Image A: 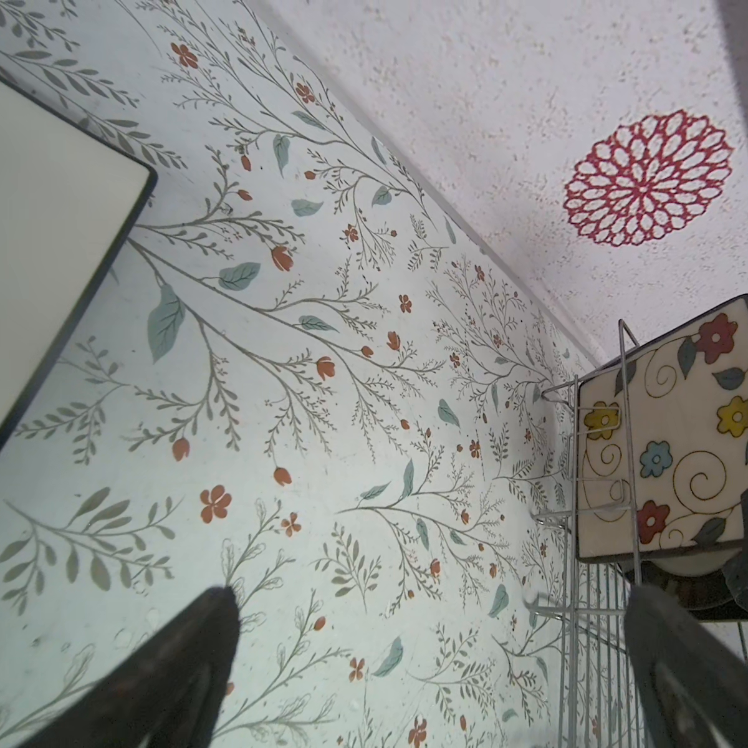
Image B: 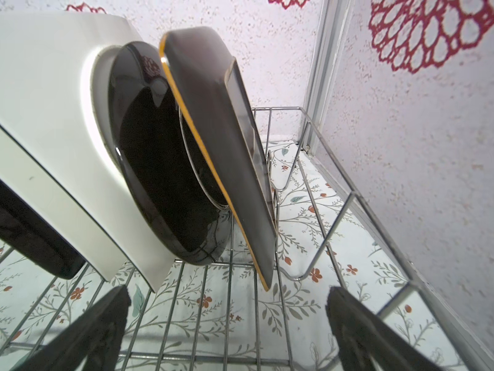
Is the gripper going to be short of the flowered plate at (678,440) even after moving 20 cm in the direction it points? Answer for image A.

Yes.

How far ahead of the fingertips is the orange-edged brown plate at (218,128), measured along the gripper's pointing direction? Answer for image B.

About 5.7 cm.

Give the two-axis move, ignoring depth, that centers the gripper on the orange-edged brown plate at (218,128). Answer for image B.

Approximately 0.5 cm to the left and 5.9 cm up.

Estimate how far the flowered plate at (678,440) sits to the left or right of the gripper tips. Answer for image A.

23.1 cm to the right, roughly.

